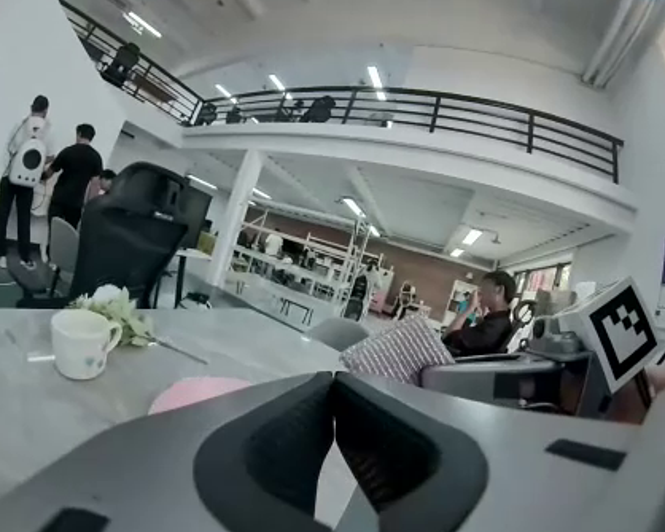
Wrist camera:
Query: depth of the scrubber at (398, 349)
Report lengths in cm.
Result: About 20cm
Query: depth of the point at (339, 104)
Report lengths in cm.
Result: About 334cm
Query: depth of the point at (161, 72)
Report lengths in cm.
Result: About 324cm
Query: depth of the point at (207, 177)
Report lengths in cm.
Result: About 507cm
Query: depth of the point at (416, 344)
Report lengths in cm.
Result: About 20cm
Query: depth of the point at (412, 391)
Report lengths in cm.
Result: About 9cm
